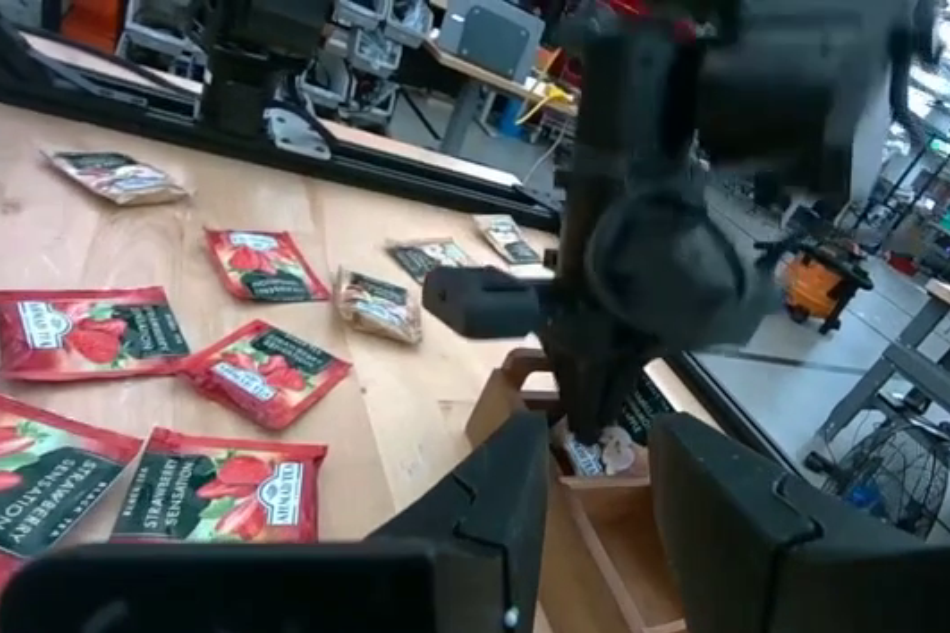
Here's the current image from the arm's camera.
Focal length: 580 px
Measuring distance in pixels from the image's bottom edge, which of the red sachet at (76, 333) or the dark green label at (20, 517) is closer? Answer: the dark green label
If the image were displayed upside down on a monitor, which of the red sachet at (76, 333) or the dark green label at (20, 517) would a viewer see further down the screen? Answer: the red sachet
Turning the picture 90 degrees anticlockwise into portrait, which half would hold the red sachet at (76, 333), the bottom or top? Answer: bottom
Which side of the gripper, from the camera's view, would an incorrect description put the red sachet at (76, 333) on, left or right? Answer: right
